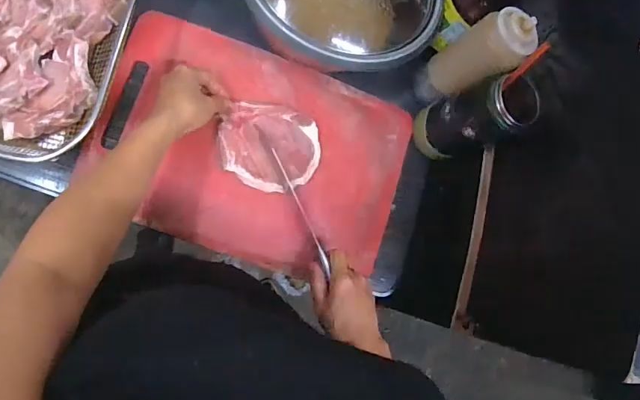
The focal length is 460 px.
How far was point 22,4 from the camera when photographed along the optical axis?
425 millimetres

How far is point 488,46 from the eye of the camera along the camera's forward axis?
0.471 meters

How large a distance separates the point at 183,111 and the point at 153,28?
0.576 ft

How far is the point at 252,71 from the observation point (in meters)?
0.566

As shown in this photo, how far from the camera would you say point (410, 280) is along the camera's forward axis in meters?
0.621

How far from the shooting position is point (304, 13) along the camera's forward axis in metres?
0.593

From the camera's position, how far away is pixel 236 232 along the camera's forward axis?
0.539 meters

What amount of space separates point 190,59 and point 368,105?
9.47 inches

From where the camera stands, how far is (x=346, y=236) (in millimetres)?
585

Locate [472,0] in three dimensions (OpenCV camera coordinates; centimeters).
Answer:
(19.9, -24.4, 51.5)

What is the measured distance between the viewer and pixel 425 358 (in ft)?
4.903

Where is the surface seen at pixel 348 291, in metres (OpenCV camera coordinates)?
(0.033, 0.102, 0.507)

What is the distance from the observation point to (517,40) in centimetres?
43.5

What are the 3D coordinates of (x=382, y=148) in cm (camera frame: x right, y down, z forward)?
(8.4, -6.8, 60.9)
